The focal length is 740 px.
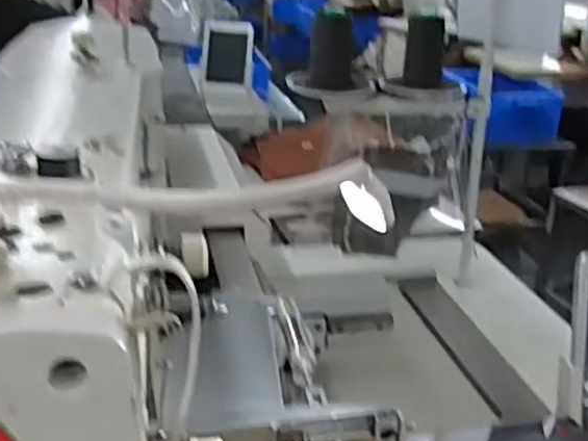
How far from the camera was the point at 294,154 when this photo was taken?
2085mm

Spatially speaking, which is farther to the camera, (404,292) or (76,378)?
(404,292)

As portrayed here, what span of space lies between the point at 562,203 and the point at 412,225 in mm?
1370

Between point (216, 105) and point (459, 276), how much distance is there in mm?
1168

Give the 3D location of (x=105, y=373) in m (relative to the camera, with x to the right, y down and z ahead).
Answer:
(-0.069, 0.056, 0.272)

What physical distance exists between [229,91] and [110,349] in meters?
1.91

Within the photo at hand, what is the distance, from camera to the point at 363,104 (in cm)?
107.3

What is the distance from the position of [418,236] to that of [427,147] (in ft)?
0.46

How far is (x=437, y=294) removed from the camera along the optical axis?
0.89m

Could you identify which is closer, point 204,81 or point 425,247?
point 425,247

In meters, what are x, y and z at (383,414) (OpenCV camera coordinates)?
(0.057, 0.123, 0.464)

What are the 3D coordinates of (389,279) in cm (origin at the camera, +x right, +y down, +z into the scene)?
(11.6, 7.1, 88.7)

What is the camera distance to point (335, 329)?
685 mm

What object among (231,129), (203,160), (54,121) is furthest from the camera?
(231,129)

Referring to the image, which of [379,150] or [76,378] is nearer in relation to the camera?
[76,378]

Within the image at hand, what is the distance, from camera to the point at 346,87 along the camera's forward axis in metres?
1.01

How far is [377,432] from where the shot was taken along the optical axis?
461 mm

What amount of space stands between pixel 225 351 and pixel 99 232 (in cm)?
22.1

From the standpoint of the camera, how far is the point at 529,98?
2683 mm

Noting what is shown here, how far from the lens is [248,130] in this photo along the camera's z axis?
2128mm

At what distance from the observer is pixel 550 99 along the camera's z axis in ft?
8.85

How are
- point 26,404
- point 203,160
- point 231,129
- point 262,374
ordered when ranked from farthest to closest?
point 231,129, point 203,160, point 262,374, point 26,404

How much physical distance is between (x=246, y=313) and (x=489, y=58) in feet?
2.02
